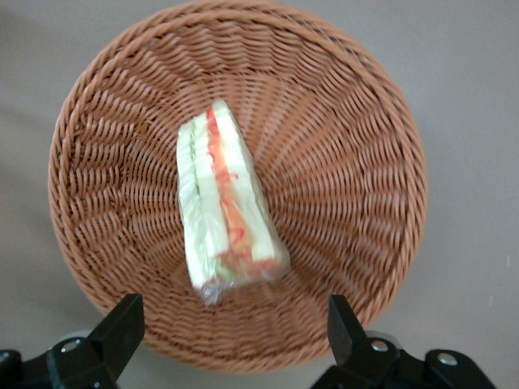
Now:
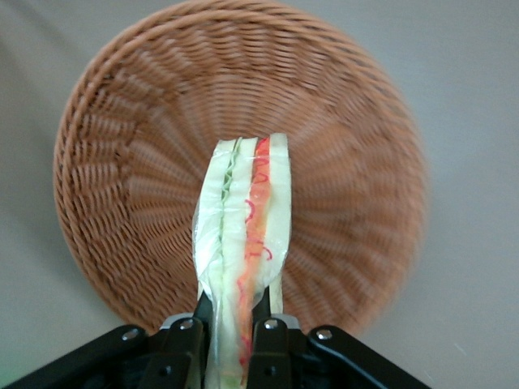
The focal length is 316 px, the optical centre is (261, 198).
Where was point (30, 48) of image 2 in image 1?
out of view
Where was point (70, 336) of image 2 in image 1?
out of view
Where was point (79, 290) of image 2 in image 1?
hidden
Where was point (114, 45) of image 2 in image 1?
[74, 95]
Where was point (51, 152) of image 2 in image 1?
[48, 227]
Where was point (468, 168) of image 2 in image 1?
[441, 87]
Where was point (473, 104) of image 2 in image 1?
[421, 27]
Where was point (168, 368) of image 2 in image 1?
on the gripper
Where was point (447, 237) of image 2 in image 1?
[450, 158]
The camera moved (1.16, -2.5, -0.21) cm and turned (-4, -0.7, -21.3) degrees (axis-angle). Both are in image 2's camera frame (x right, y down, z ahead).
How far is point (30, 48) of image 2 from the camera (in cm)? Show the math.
Same point in image 1: out of view, so can't triangulate
Estimated depth ~ 29.2 cm
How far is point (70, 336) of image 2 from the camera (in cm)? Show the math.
Same point in image 1: out of view, so can't triangulate
Estimated depth ~ 37.0 cm
